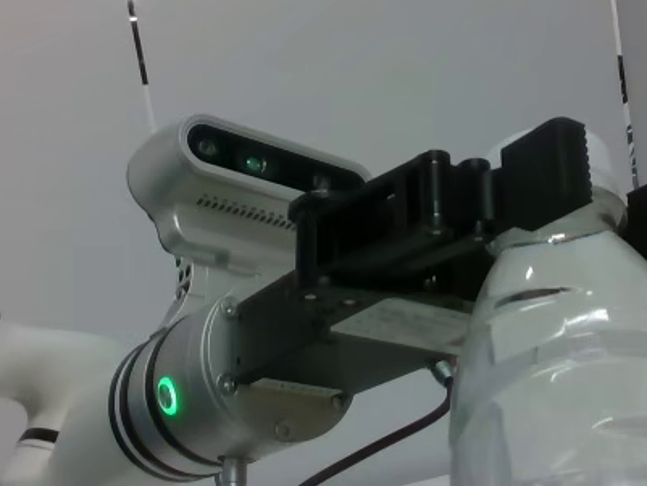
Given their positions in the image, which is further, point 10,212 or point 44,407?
point 10,212

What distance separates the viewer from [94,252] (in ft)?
2.526

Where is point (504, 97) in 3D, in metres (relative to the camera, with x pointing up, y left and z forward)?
(0.123, -0.153, 0.821)

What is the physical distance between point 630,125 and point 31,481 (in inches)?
24.11

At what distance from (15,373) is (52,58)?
369mm

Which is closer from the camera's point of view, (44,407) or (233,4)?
(44,407)

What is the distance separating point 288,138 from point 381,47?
10.8 centimetres

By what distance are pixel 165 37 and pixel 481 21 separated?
0.258 meters

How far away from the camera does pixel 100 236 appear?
0.770 metres

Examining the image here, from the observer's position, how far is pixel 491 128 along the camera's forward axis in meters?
0.821

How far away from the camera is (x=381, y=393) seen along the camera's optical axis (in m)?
0.826

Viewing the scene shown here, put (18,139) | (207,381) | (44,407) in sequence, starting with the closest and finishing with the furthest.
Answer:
(207,381) → (44,407) → (18,139)

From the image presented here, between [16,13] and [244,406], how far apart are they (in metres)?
0.516

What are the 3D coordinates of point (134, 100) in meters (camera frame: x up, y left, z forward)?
(0.109, 0.144, 0.767)

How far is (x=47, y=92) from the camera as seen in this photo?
755mm

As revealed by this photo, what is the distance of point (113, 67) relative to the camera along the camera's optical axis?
762 mm

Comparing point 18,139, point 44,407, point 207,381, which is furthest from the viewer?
point 18,139

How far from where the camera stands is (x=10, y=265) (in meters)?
0.760

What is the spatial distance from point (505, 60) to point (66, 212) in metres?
0.376

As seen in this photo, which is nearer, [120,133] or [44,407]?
[44,407]

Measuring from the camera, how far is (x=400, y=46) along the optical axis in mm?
803

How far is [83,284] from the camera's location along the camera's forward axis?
0.771 metres

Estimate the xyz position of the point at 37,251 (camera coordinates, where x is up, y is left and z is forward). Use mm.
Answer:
(-6, 215, 763)
